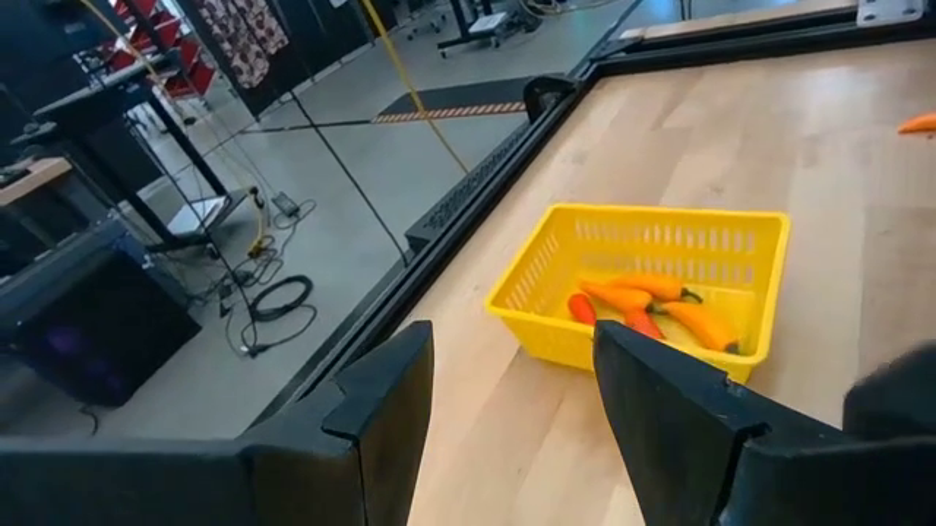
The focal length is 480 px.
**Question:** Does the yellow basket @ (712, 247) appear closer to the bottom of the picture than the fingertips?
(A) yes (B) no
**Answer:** B

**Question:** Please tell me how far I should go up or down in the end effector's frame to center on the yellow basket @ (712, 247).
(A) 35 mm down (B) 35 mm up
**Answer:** A

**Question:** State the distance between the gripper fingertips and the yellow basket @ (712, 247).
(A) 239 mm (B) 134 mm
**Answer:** A

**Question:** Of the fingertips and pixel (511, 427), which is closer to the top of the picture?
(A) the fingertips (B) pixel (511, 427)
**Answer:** A

